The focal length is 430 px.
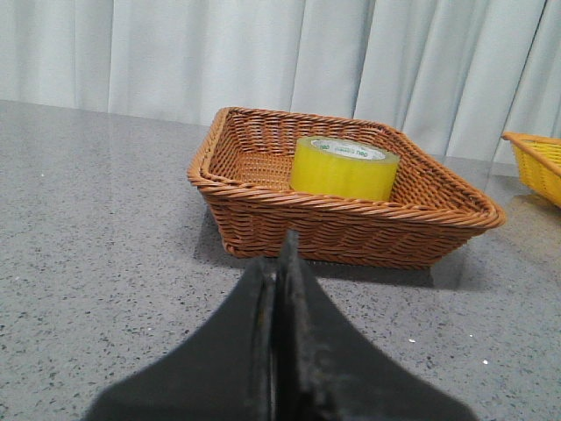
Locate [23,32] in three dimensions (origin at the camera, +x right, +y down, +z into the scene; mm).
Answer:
(-424, -259, 711)

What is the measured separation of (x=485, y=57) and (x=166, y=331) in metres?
0.730

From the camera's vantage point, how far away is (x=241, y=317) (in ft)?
0.280

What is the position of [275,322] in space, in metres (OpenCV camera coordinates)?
(-0.001, 0.032, 0.105)

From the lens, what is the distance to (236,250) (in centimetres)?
33.8

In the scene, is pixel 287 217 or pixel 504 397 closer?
pixel 504 397

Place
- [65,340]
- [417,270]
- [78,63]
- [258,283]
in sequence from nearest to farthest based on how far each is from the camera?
[258,283], [65,340], [417,270], [78,63]

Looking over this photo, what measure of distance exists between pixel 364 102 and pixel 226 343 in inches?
28.76

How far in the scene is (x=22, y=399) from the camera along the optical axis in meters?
0.193

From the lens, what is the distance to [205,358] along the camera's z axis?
0.226 feet

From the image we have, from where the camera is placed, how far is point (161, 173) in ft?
1.648

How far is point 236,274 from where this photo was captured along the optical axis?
31.4 cm

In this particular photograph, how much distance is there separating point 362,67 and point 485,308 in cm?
52.8

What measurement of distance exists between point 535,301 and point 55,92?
760 mm

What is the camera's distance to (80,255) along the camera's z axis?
12.27 inches

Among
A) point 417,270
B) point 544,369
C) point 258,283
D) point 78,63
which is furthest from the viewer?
point 78,63

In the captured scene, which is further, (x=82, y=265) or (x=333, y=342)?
(x=82, y=265)

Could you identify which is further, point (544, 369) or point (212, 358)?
point (544, 369)

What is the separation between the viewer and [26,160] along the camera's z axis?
1.585 ft

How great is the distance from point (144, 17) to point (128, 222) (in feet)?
1.525

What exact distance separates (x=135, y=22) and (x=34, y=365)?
0.623 meters

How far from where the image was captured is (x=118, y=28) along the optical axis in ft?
2.323

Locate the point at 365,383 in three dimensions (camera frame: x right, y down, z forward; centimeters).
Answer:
(1.2, 2.8, 6.2)
